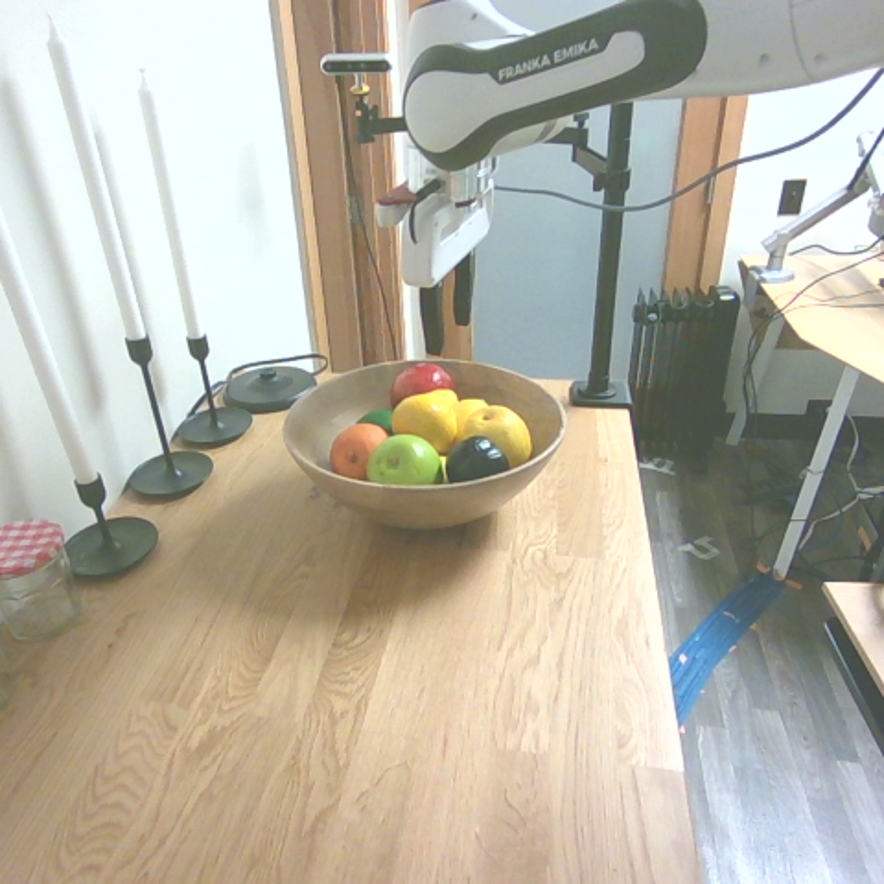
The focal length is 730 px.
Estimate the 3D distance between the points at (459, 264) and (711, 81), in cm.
39.1
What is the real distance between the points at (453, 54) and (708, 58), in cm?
19.4
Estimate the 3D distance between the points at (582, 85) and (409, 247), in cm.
24.3
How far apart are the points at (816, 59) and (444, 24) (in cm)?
32.5
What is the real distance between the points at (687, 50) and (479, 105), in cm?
15.8
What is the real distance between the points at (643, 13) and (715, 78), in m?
0.067
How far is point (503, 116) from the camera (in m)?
0.574
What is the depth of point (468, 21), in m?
0.663
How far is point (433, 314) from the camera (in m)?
0.810
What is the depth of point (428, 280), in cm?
74.6
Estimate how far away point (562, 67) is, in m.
0.533
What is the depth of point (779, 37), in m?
0.475
